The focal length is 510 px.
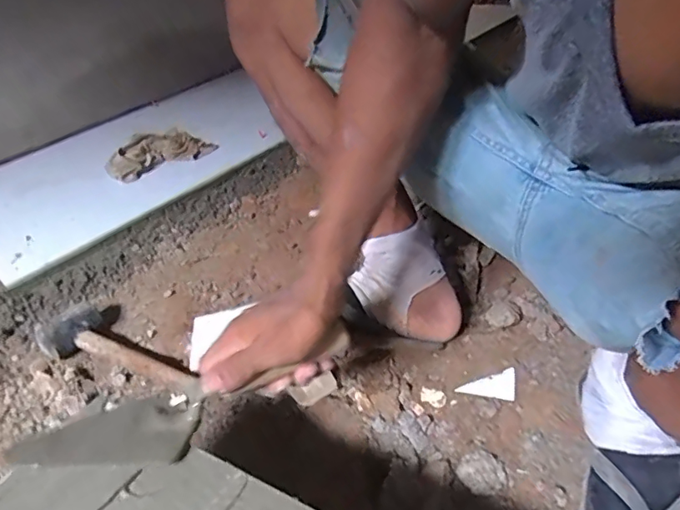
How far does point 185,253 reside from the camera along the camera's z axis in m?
0.904

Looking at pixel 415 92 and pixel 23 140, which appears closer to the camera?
pixel 415 92

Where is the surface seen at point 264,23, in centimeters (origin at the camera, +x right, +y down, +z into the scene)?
(-8.0, -24.7, 53.5)

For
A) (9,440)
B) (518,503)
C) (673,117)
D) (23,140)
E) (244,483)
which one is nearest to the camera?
(673,117)

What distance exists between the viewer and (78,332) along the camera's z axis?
72.3 centimetres

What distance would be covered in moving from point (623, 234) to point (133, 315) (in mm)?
706

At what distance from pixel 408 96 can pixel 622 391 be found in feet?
1.024

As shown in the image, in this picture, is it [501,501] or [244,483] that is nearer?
[244,483]

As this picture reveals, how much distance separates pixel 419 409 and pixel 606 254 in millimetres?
333

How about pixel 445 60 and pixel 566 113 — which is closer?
pixel 566 113

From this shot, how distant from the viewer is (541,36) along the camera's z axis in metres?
0.255

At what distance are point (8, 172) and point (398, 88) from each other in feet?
3.821

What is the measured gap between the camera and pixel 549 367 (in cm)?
61.9

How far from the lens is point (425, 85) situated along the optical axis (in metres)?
0.403

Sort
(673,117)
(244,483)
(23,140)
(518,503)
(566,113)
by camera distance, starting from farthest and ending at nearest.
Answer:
(23,140) → (518,503) → (244,483) → (566,113) → (673,117)

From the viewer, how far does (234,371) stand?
1.375 feet

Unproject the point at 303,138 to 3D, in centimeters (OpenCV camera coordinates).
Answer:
(-4.2, -13.3, 57.7)

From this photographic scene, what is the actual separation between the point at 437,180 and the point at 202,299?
0.446 meters

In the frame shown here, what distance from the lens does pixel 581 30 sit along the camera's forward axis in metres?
0.227

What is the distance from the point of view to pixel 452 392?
23.65 inches

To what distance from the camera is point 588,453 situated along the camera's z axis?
20.60 inches

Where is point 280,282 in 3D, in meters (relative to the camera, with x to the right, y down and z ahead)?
(-0.095, 0.043, 0.812)

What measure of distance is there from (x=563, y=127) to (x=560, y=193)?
0.091 meters
